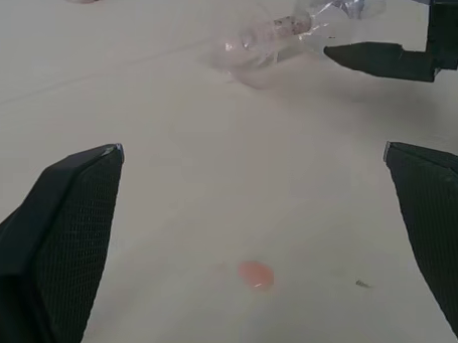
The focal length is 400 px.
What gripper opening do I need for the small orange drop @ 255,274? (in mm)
16 millimetres

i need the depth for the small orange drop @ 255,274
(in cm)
17.2 centimetres

